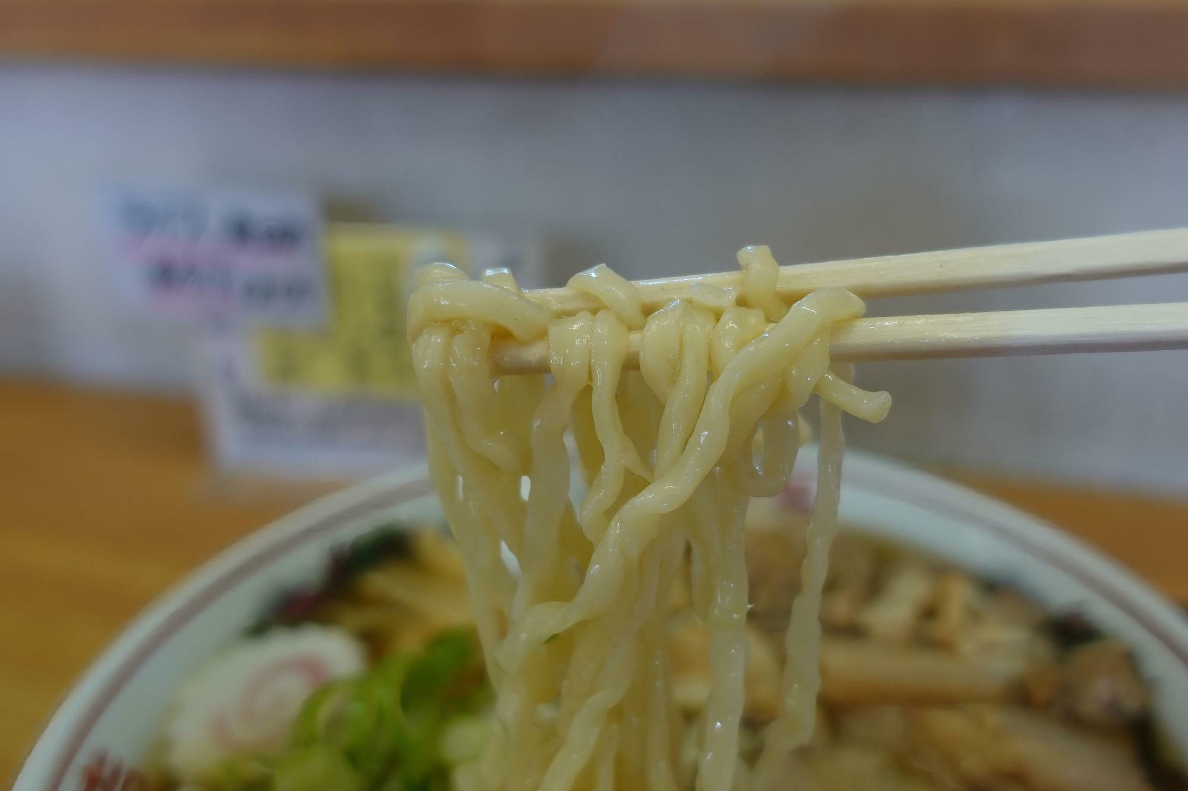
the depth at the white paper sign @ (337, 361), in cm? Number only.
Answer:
66.9
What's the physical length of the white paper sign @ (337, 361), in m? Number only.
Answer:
0.200
